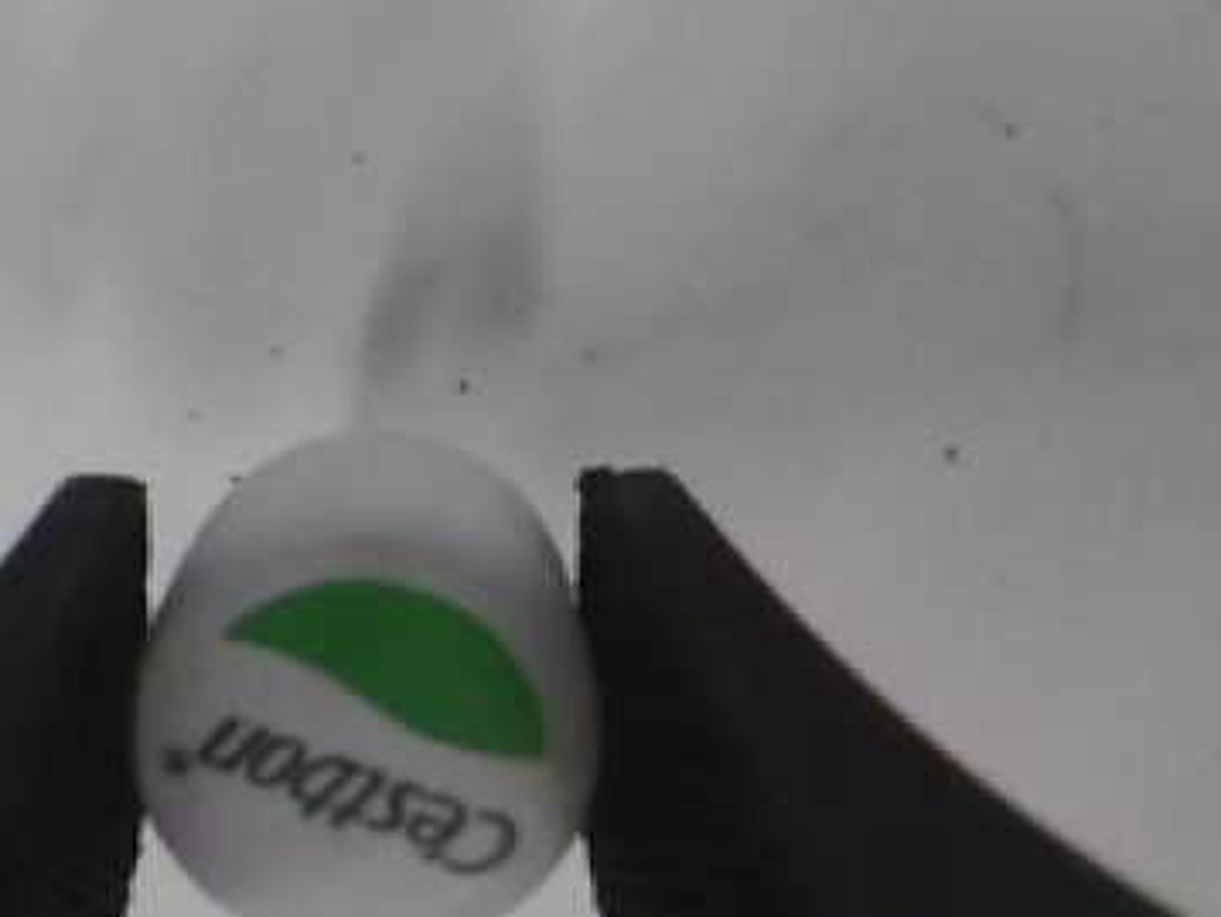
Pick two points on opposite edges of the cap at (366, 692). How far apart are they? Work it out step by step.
Real span: about 2.8 cm
Edge pixels: (138, 692), (591, 692)
Span in the image = 591 - 138 = 453 px
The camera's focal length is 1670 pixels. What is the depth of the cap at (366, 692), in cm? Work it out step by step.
Distance = focal length * real span / span in the image = 1670 * 2.8 / 453 = 10.3 cm
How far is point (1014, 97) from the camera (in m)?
0.122
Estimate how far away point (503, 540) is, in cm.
10.5
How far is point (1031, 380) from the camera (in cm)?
12.8
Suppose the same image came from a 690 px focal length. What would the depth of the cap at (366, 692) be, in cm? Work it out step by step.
Distance = focal length * real span / span in the image = 690 * 2.8 / 453 = 4.3 cm
